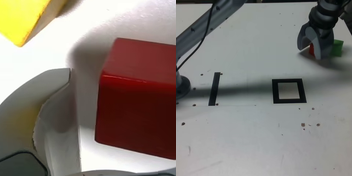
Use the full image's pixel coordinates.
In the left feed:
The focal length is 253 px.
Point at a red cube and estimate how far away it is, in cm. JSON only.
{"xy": [149, 97], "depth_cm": 9.9}
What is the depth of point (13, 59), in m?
0.16
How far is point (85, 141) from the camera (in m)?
0.18
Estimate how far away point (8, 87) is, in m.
0.18
